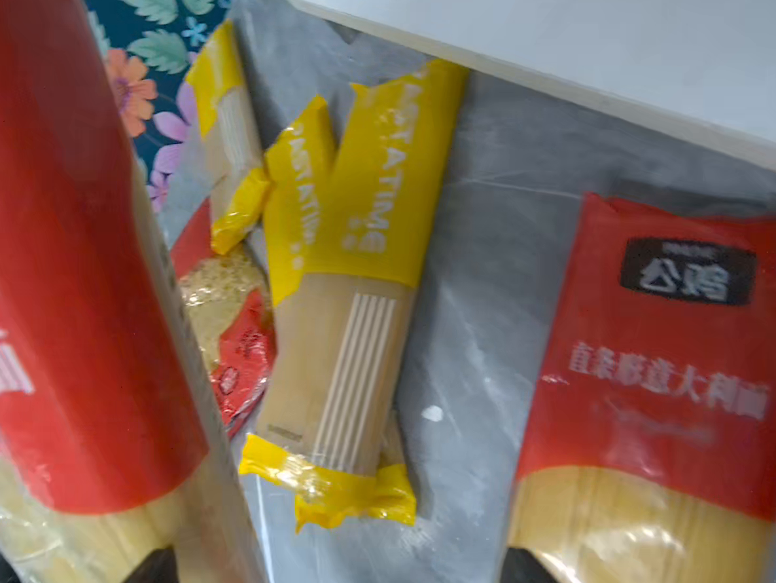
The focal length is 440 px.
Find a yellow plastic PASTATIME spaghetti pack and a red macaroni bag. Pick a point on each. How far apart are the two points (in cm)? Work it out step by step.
Yellow plastic PASTATIME spaghetti pack: at (316, 440), depth ≈ 25.1 cm
Red macaroni bag: at (695, 304), depth ≈ 16.3 cm
Gap across the image ≈ 16.0 cm
Depth gap = 25.1 - 16.3 = 8.8 cm
Straight-line distance = √(gap across the image² + depth gap²) = √(16.0² + 8.8²) = 18.3 cm
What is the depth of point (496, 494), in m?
0.226
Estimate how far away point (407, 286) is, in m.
0.261
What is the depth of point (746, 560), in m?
0.150
